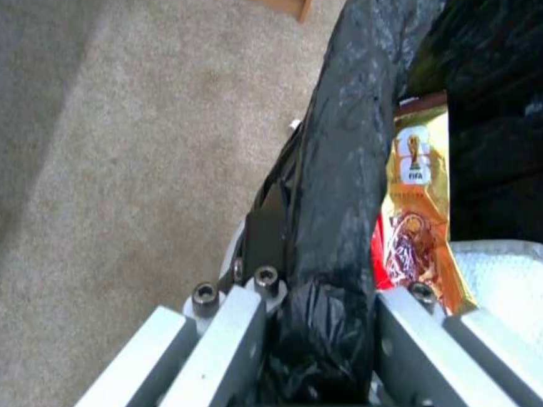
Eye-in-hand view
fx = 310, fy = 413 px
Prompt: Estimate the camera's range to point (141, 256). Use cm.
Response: Approximately 49.5 cm.

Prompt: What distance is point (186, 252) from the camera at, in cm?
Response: Approximately 52.0 cm.

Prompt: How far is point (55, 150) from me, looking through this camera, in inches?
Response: Approximately 19.9 in.

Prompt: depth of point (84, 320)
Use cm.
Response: Approximately 44.0 cm.

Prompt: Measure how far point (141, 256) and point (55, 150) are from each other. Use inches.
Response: Approximately 8.1 in.

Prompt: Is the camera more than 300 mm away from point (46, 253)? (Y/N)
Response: Y.

